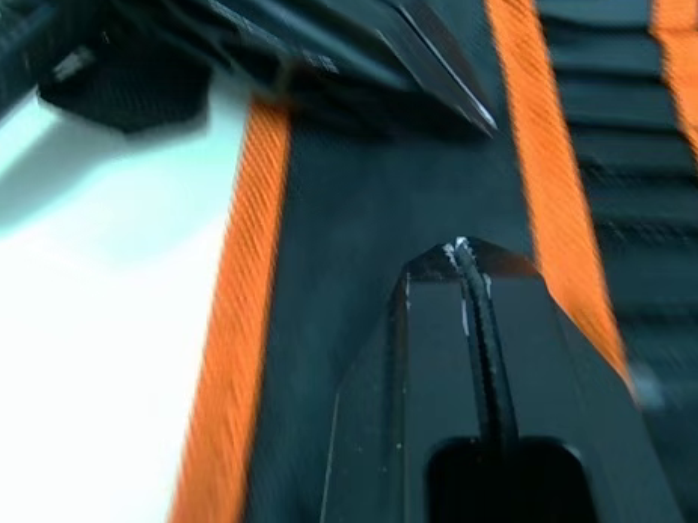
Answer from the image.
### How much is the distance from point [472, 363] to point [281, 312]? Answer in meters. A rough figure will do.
Somewhere around 0.05m.

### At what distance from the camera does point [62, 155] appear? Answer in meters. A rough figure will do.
Estimated at 0.13m.

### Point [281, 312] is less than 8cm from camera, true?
no

